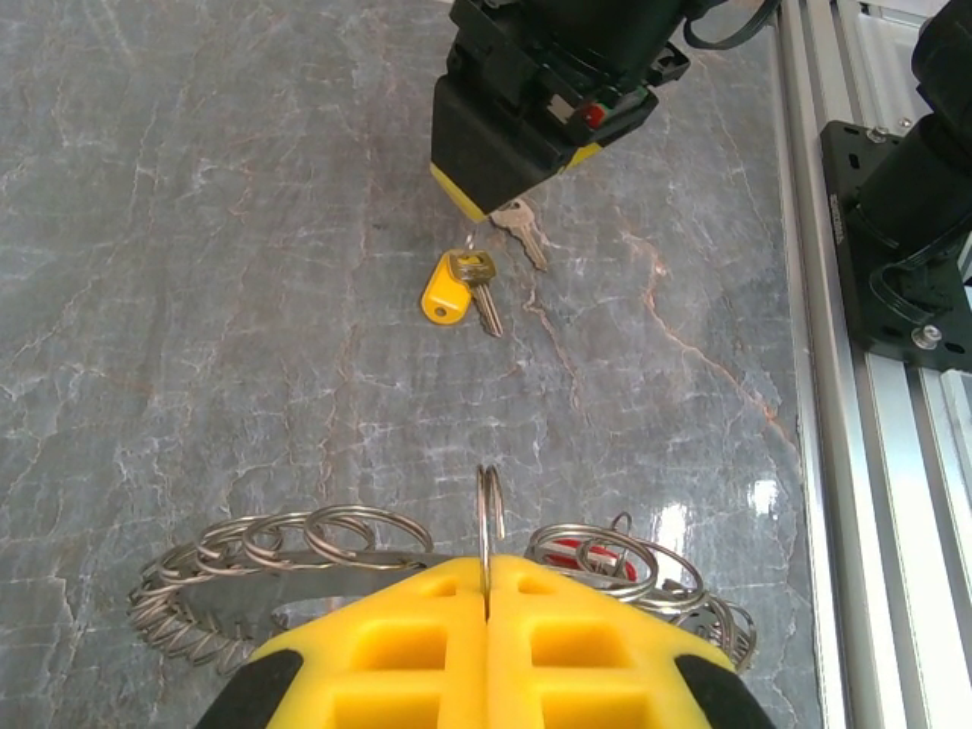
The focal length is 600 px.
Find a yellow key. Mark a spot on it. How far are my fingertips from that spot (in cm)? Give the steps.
Where the fingertips would meet: at (486, 587), depth ≈ 9.4 cm
Yellow key: at (447, 296), depth ≈ 29.4 cm
Forward = object depth - fingertip depth = 29.4 - 9.4 = 20.0 cm
Right of the fingertips ≈ -1.7 cm
Down from the fingertips ≈ -6.9 cm
Distance = √(forward² + right² + down²) = √(20.0² + (-1.7)² + (-6.9)²) = 21.2 cm
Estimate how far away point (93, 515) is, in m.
0.22
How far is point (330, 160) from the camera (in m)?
0.34
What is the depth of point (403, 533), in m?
0.23
